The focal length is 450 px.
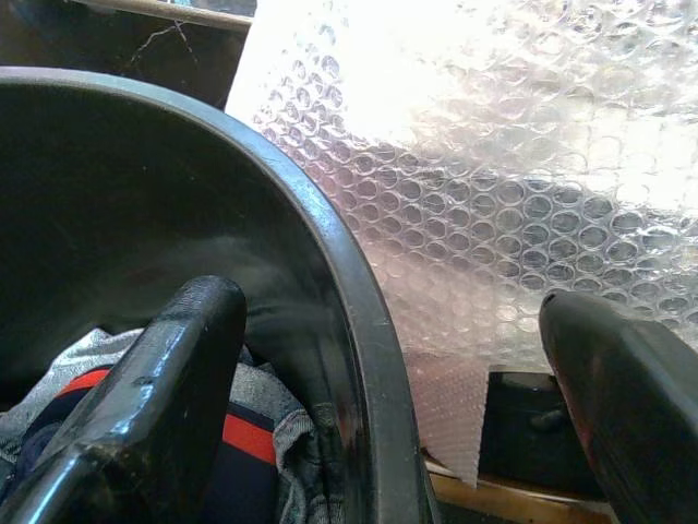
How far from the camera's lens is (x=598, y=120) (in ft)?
0.41

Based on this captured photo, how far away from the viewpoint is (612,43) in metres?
0.11

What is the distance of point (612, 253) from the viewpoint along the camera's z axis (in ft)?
0.45

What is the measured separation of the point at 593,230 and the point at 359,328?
83 mm

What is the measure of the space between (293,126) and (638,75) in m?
0.12

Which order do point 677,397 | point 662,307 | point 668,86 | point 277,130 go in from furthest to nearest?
point 277,130
point 662,307
point 668,86
point 677,397

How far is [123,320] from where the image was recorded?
27.7 centimetres

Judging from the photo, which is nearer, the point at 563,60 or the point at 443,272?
the point at 563,60

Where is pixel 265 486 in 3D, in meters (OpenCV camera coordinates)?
(-0.043, 0.109, 0.211)

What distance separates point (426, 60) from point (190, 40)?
1.037 feet

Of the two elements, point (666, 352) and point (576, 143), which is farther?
point (576, 143)

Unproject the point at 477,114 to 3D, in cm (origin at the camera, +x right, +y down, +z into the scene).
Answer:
(3.8, -4.5, 13.7)

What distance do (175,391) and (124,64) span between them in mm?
447

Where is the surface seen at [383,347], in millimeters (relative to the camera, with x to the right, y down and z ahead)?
(7, 19, 98)

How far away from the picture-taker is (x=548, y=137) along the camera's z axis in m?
0.13

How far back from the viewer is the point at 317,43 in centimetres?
16.1

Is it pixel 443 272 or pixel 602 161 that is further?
pixel 443 272

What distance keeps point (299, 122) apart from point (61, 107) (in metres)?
0.09

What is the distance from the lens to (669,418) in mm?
62

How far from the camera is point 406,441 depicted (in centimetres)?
8.4

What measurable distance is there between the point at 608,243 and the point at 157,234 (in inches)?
7.72

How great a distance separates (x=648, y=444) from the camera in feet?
0.22

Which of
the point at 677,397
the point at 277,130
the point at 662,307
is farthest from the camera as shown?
the point at 277,130
